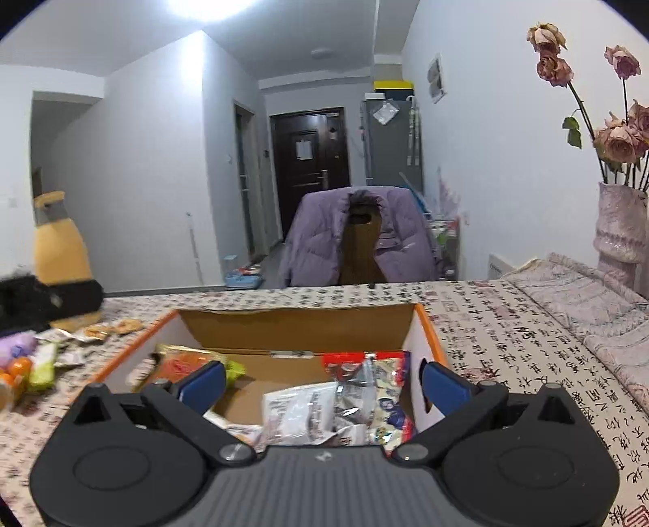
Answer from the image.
Operator: Point column 142, row 226 — depth (centimeters)?
Robot: 262cm
Operator: In this picture, how far from the camera is point column 495, row 195 (centimeters)?
Robot: 124cm
Operator: i need the depth for point column 207, row 101
Use centimeters.
Robot: 230cm
Operator: Find the depth of point column 84, row 188. Use centimeters.
Robot: 250cm
Operator: Judging from the image, how far is point column 84, row 188 from point column 460, row 229 (centimeters)?
Robot: 381cm
